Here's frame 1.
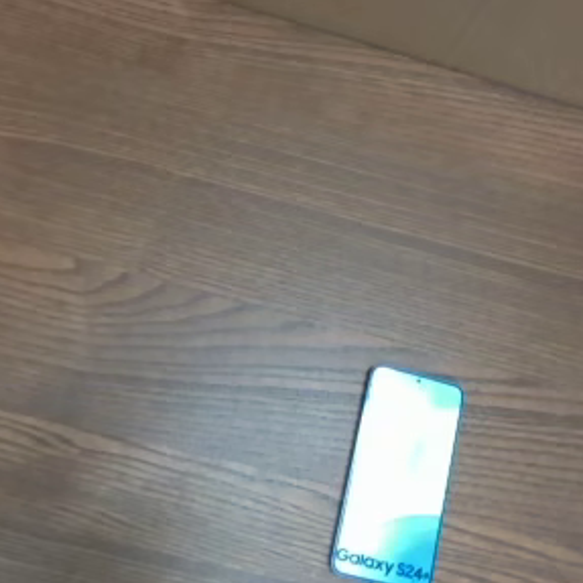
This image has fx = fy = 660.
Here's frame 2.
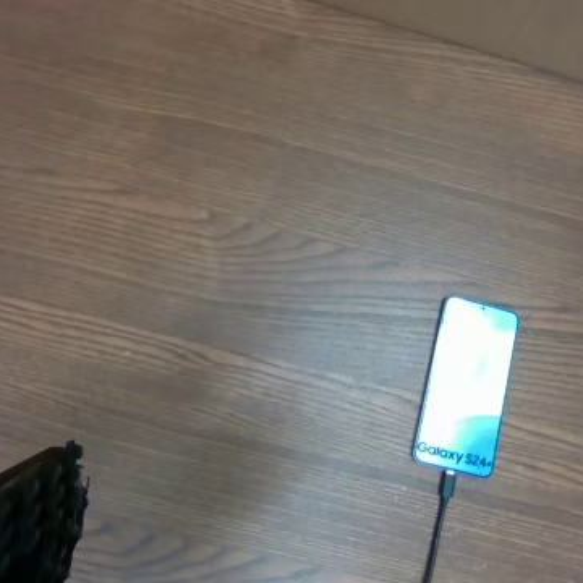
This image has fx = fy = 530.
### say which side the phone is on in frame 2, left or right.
right

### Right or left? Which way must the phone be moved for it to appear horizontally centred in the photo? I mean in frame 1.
left

